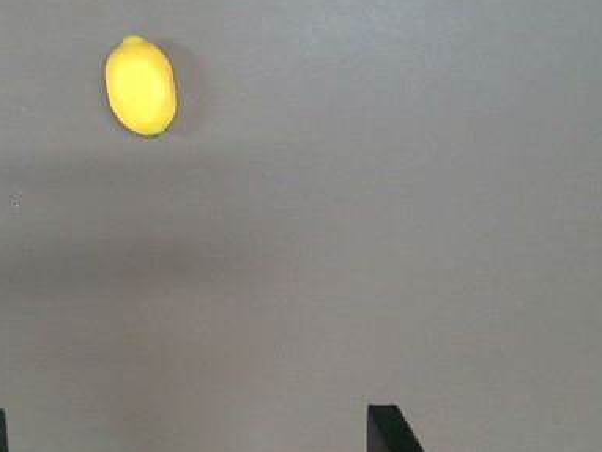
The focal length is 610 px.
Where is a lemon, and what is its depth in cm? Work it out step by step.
Pixel: (137, 68)
Edge pixels: (135, 34), (145, 136)
Size in the image = √((145 − 135)² + (136 − 34)²) = 102 px
True size ≈ 9.1 cm
Distance from the camera = focal length × true size ÷ size in the image = 610 × 9.1 ÷ 102 = 54.4 cm
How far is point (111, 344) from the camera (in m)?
0.648
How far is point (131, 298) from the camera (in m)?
0.636
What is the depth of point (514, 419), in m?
0.639
